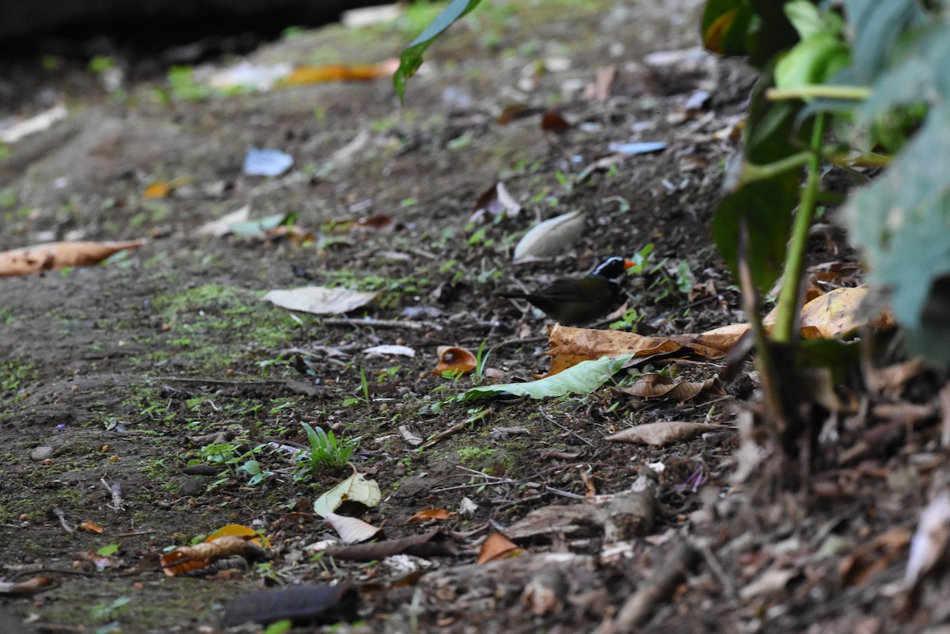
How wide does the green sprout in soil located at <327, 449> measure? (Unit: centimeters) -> Approx. 5.5 centimeters
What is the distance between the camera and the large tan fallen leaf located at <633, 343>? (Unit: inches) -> Approx. 63.9 inches
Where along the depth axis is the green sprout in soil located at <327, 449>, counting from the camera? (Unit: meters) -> Approx. 1.497 meters
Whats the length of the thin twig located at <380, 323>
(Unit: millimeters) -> Approx. 161 millimeters
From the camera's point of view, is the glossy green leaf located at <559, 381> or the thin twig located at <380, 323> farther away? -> The thin twig
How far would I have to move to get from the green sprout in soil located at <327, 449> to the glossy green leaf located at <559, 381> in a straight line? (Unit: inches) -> Approx. 10.6 inches
